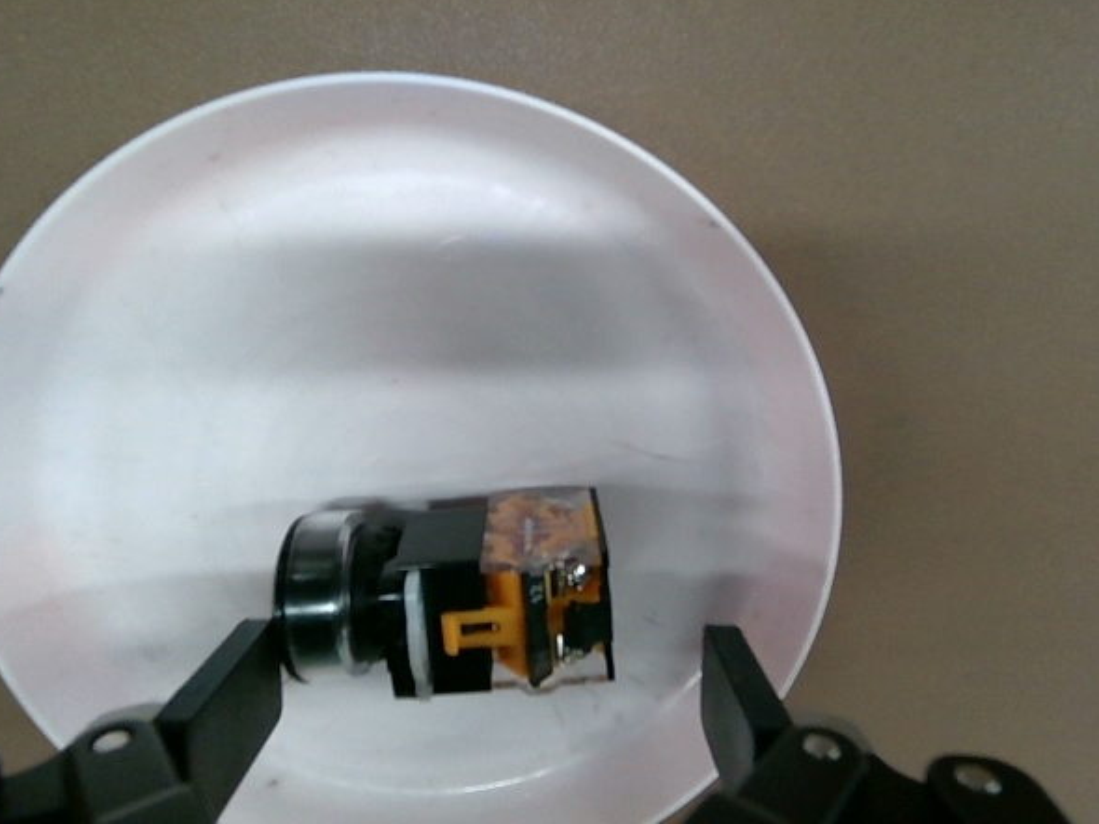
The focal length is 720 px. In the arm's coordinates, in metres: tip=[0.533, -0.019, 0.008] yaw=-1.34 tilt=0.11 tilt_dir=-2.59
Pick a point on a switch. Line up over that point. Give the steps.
Switch: pixel (457, 601)
Where the gripper would land: (497, 642)
Offset right in the picture ≈ -0.007 m
Offset up in the picture ≈ 0.022 m
Picture right, in the arm's axes = (cos(yaw), sin(yaw)) = (cos(-1.34), sin(-1.34)) = (0.229, -0.973)
Picture up, in the arm's axes = (-sin(yaw), cos(yaw)) = (0.973, 0.229)
Move = offset right × picture right + offset up × picture up = -0.007 × (0.229, -0.973) + 0.022 × (0.973, 0.229) = (0.020, 0.012) m
Target = tip + move = (0.533, -0.019) + (0.020, 0.012) = (0.553, -0.007) m
Length of the move = √(0.020² + 0.012²) = 0.023 m
Already lined up (within 0.02 m)? 0.023 ≥ 0.02, so no
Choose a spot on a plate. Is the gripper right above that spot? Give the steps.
Plate: pixel (392, 265)
Where the gripper would land: (497, 642)
Offset right in the picture ≈ -0.021 m
Offset up in the picture ≈ 0.084 m
Picture right, in the arm's axes = (cos(yaw), sin(yaw)) = (cos(-1.34), sin(-1.34)) = (0.229, -0.973)
Picture up, in the arm's axes = (-sin(yaw), cos(yaw)) = (0.973, 0.229)
Move = offset right × picture right + offset up × picture up = -0.021 × (0.229, -0.973) + 0.084 × (0.973, 0.229) = (0.077, 0.040) m
Target = tip + move = (0.533, -0.019) + (0.077, 0.040) = (0.610, 0.021) m
Length of the move = √(0.077² + 0.040²) = 0.087 m
Lined up (within 0.02 m)? 0.087 ≥ 0.02, so no
